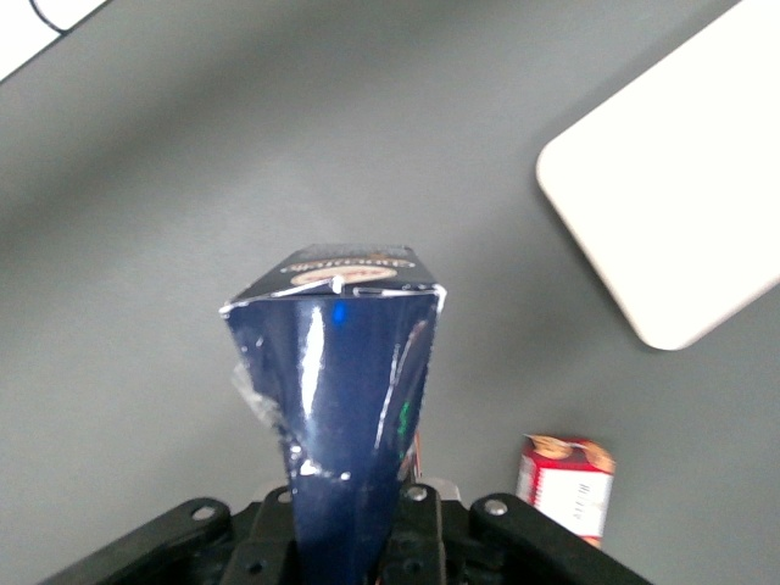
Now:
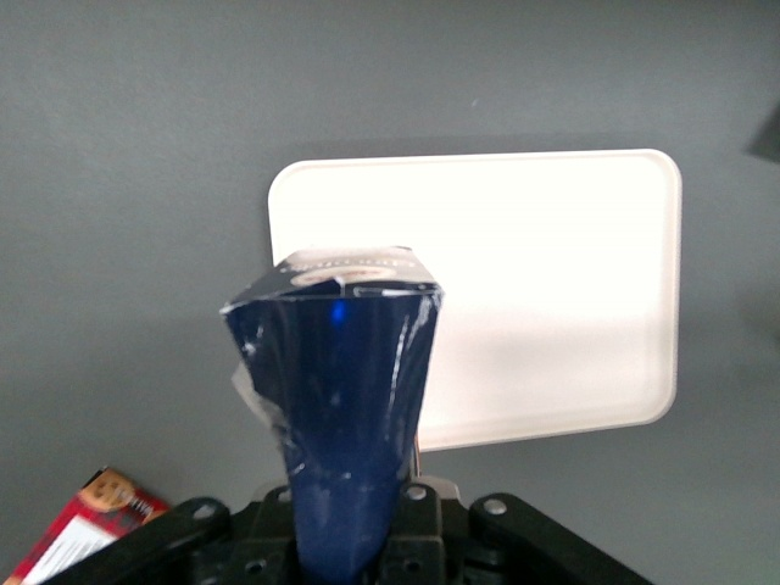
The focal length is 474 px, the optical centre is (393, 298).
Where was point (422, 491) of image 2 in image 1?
on the gripper
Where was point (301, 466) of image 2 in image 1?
on the gripper
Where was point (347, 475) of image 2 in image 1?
moved
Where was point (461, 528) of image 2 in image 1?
on the gripper
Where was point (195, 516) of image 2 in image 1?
on the gripper
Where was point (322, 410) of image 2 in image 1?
moved
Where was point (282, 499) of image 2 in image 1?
on the gripper
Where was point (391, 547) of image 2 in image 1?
on the gripper
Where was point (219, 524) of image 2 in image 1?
on the gripper
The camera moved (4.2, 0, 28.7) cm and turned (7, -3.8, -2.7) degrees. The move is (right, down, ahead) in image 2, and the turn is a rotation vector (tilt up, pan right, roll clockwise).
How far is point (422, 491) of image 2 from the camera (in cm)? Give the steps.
Match in image 1: it moves with the camera, so can't triangulate
Depth ≈ 11.6 cm
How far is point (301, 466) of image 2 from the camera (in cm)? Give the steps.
Match in image 1: it moves with the camera, so can't triangulate
Depth ≈ 8.3 cm
